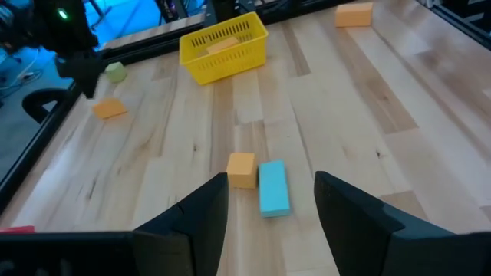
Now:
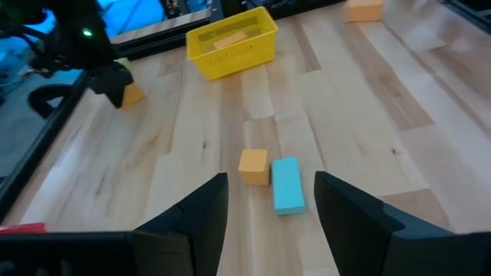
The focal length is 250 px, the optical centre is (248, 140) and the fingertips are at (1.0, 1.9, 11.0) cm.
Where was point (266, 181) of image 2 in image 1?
[253, 184]
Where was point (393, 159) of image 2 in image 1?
[378, 161]
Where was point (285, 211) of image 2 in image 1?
[271, 214]
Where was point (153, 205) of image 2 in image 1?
[142, 209]
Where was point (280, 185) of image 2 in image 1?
[266, 188]
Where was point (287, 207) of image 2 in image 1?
[273, 209]
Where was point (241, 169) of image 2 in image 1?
[229, 172]
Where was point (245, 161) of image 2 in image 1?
[233, 164]
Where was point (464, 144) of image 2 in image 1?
[446, 147]
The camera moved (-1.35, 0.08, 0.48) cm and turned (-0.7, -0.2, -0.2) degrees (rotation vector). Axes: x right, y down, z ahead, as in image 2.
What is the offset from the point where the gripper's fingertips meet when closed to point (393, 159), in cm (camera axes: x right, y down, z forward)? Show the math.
Same point in image 1: (378, 161)
Lens distortion: small, but there's too little parallax to triangulate reliably
Depth ≈ 26.4 cm
Right of the camera ≈ 15.6 cm
Down from the camera ≈ 2.0 cm
Offset = (right, down, depth) - fingertips = (15.6, 2.0, 26.4) - (1.0, 1.9, 11.0) = (14.6, 0.1, 15.4) cm
Between the fingers? no
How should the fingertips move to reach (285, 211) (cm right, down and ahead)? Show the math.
Same point in image 1: (271, 214)
Lens distortion: small, but there's too little parallax to triangulate reliably
Depth ≈ 24.7 cm
Right of the camera ≈ 3.8 cm
Down from the camera ≈ 7.1 cm
Offset = (right, down, depth) - fingertips = (3.8, 7.1, 24.7) - (1.0, 1.9, 11.0) = (2.8, 5.2, 13.7) cm
Between the fingers? no
